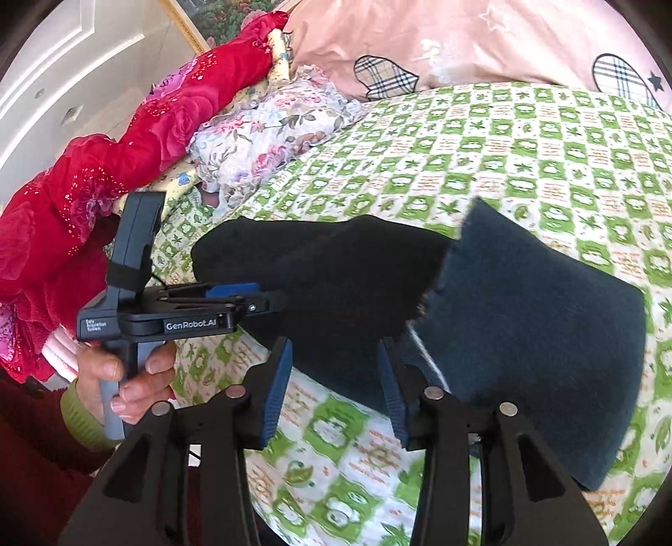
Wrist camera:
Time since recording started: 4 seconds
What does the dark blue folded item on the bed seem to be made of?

Fabric, possibly denim

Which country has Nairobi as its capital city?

Kenya

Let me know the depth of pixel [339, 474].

13.9 centimeters

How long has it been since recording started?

It has been 4 seconds since recording started.

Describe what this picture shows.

A person's hand holds a gripper device over a bed with a green and white patterned sheet, where dark folded fabric lies near a pile of colourful cloth.

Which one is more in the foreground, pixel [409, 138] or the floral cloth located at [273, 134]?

pixel [409, 138]

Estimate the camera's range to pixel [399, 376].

8.8 centimeters

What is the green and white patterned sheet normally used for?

Covering a bed

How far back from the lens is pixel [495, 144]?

28.0 centimeters

